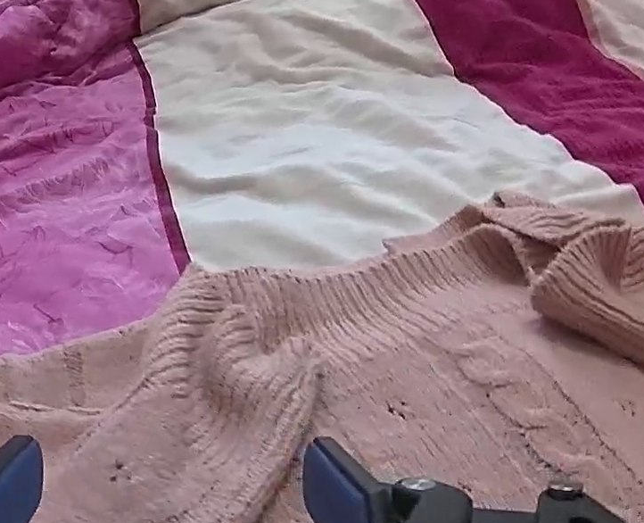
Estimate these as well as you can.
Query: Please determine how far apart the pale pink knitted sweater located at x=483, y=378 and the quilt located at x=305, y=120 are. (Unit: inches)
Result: About 12.2 inches, straight-line.
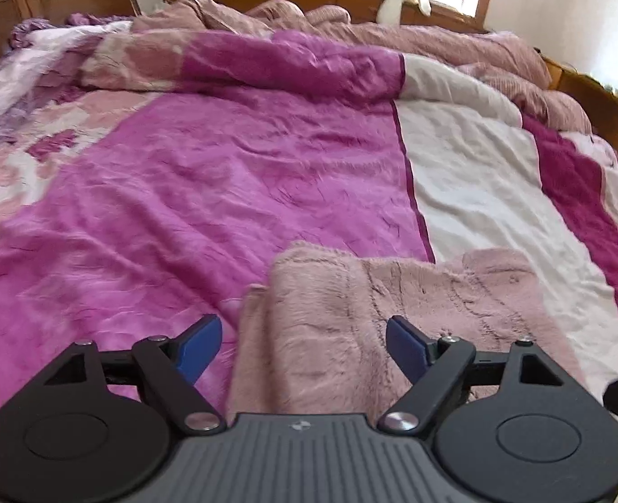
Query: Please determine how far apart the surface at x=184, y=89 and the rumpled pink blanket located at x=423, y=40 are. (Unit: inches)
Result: About 28.3 inches, straight-line.
